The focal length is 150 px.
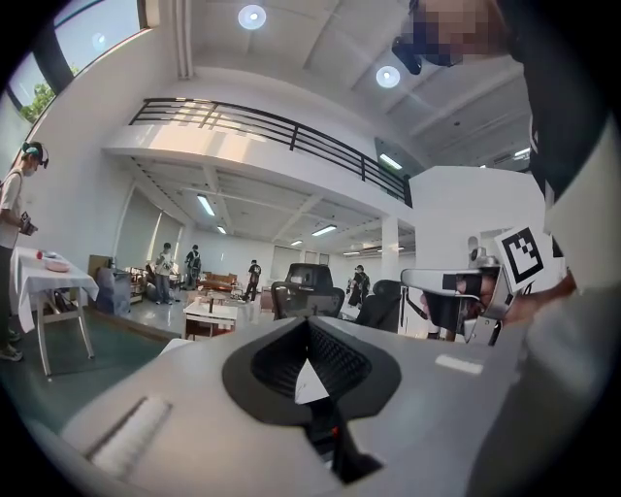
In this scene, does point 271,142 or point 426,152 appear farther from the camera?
point 426,152

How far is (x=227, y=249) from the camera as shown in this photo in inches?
200.00

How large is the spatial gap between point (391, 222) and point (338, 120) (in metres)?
2.82

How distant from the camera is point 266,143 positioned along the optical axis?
1852 mm

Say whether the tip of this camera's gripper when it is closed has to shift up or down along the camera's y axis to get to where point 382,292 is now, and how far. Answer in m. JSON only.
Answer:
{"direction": "down", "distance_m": 0.363}

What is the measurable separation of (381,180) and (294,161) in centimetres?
224.2

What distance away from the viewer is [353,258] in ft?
19.30

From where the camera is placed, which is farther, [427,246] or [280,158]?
[427,246]

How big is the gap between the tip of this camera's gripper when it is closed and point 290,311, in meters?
1.02

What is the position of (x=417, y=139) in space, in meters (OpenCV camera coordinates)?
(3.590, -3.505, 3.478)

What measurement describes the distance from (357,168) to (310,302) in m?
2.99

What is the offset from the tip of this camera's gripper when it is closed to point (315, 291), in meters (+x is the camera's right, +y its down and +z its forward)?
(0.045, 0.259, 0.864)

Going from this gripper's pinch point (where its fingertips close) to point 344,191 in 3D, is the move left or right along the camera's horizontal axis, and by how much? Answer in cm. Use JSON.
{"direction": "right", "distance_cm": 60.9}

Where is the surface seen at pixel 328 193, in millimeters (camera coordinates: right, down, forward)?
(342, -881, 2358)

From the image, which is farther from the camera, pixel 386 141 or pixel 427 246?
pixel 386 141

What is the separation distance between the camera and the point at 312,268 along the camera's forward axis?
973 millimetres

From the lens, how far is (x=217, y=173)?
2.29 meters

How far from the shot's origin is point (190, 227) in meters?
4.62

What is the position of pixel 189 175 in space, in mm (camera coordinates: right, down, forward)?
(-2365, -1422, 2285)

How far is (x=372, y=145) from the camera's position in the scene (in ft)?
11.04

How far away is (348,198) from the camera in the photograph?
2.41 meters

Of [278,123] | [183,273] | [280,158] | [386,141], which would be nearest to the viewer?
[280,158]

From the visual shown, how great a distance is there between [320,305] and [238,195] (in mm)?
3188

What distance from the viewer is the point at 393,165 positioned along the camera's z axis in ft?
15.09

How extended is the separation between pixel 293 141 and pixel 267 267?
4.17m

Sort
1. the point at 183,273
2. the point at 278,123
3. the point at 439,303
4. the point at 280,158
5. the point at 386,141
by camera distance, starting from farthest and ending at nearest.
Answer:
the point at 183,273, the point at 386,141, the point at 278,123, the point at 280,158, the point at 439,303

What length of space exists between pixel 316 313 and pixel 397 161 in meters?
5.65
